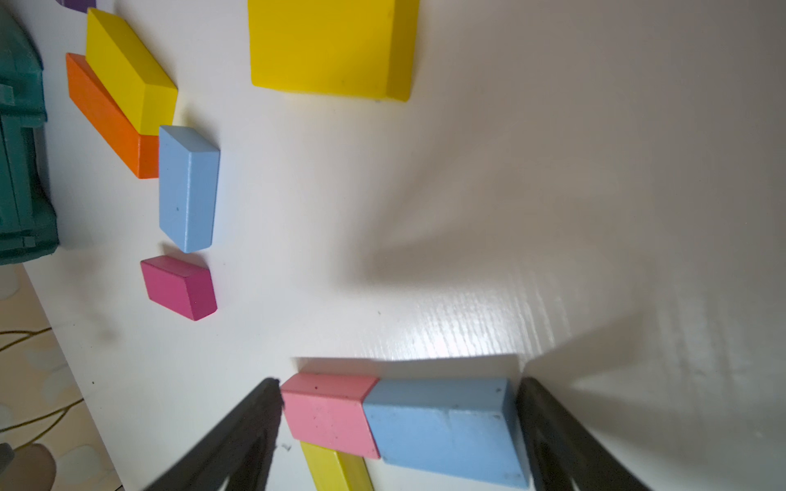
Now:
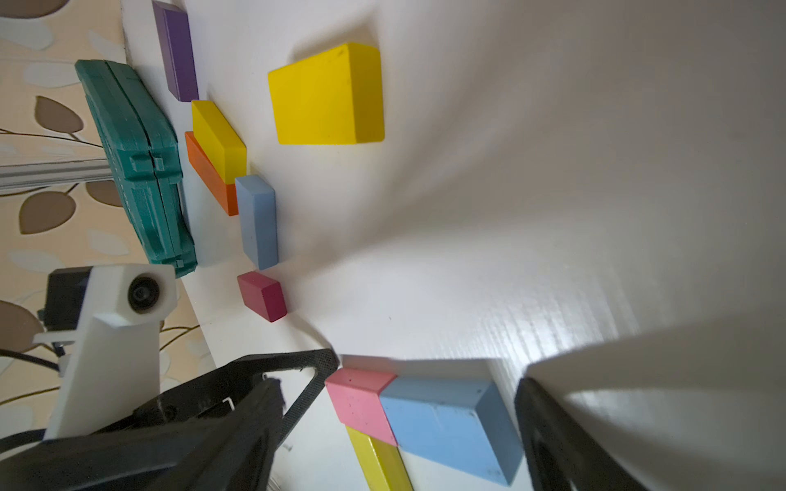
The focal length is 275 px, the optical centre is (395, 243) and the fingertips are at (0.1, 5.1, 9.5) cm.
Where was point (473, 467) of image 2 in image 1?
[486, 473]
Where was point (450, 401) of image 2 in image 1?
[465, 404]
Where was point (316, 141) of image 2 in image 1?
[316, 89]
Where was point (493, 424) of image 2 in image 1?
[510, 423]
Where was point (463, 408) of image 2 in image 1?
[485, 411]
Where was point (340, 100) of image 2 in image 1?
[375, 36]
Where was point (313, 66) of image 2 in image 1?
out of view
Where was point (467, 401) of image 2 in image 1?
[488, 403]
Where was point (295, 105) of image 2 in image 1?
[290, 36]
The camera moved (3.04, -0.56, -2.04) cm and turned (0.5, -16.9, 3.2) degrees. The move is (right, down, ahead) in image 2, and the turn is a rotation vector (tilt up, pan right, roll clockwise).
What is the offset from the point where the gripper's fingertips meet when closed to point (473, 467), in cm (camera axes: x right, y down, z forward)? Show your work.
Match in image 1: (486, 473)
Lens distortion: small
Corrected for the turn = (486, 473) rotated by (-0.5, 16.9, -3.2) degrees = (607, 508)
Parallax in x = 607 - 473 = 134 px
Pixels from centre = 607 - 395 = 212 px
Depth = (focal length * move right - pixels from centre * move ahead) / parallax = (275 * 3.04 - 212 * (-2.04)) / 134 = (836 - (-432.48)) / 134 = 1268.48 / 134 = 9.5 cm
Right of the camera ~ 2.7 cm
Down from the camera ~ 7.2 cm
Offset = (right, down, depth) - fingertips = (2.7, 7.2, 9.5) - (0.1, 5.1, 9.5) = (2.6, 2.1, 0.0) cm
If I closed now, would that point be between the fingertips? no
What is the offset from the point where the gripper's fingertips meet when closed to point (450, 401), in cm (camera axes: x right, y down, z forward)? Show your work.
Match in image 1: (465, 404)
Lens distortion: small
Corrected for the turn = (465, 404) rotated by (-0.5, 16.9, -3.2) degrees = (573, 423)
Parallax in x = 573 - 450 = 123 px
Pixels from centre = 573 - 395 = 178 px
Depth = (focal length * move right - pixels from centre * move ahead) / parallax = (275 * 3.04 - 178 * (-2.04)) / 123 = (836 - (-363.12)) / 123 = 1199.12 / 123 = 9.7 cm
Right of the camera ~ 2.0 cm
Down from the camera ~ 5.2 cm
Offset = (right, down, depth) - fingertips = (2.0, 5.2, 9.7) - (0.1, 5.1, 9.5) = (1.9, 0.1, 0.2) cm
If I closed now, would that point be between the fingertips? yes
